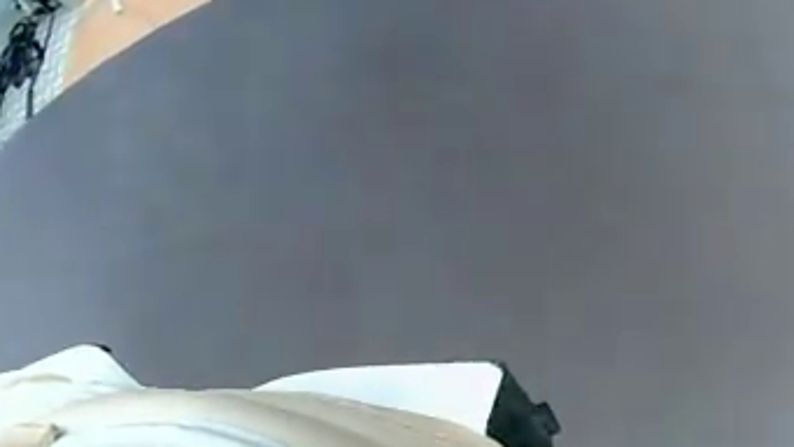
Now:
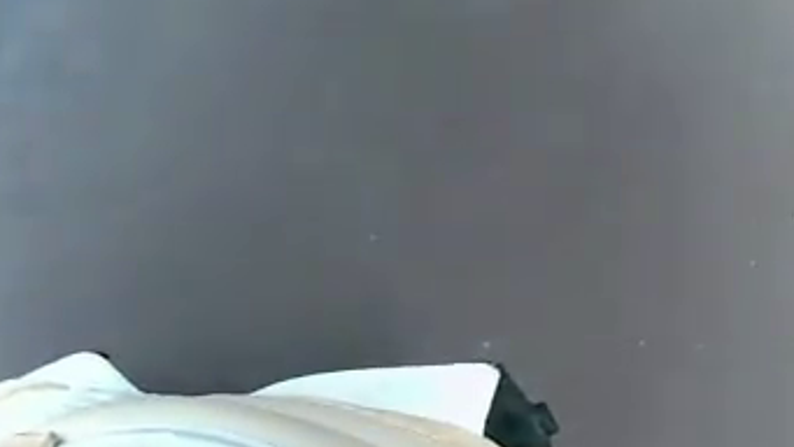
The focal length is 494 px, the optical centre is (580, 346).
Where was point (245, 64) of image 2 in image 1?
[324, 154]
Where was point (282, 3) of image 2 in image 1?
[339, 107]
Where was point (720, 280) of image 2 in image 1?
[663, 269]
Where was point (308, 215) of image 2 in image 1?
[385, 253]
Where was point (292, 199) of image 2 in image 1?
[373, 244]
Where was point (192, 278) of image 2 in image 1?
[312, 298]
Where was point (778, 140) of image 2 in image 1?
[710, 157]
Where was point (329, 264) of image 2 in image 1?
[402, 283]
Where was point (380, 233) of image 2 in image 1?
[432, 261]
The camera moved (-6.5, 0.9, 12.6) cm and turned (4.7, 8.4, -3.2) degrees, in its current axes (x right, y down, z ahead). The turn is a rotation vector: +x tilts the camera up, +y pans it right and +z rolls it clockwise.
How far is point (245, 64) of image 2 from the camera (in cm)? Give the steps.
Match in image 1: (324, 154)
Lens distortion: too large to triangulate
Depth by eye ≈ 17.6 cm
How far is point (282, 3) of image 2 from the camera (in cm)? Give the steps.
Match in image 1: (339, 107)
Lens distortion: too large to triangulate
Depth by eye ≈ 17.8 cm
